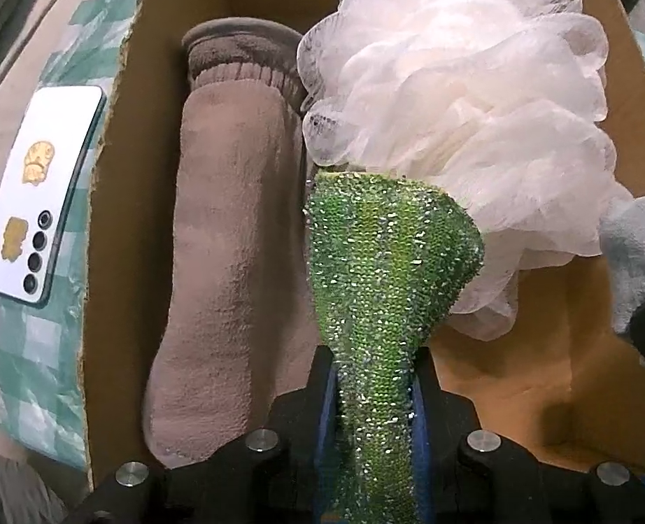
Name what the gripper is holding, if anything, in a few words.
a sparkly green scrubbing cloth

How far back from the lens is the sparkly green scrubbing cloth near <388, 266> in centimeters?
10.8 cm.

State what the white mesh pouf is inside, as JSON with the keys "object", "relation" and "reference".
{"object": "white mesh pouf", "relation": "in", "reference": "cardboard box"}

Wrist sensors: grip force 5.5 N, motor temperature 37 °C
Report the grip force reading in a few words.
5.5 N

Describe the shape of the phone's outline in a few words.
rectangle with rounded corners

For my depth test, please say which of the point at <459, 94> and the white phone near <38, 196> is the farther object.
The white phone near <38, 196>.

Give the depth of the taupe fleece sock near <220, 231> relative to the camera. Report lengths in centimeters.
16.3 cm.

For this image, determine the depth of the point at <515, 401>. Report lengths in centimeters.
21.9 cm.

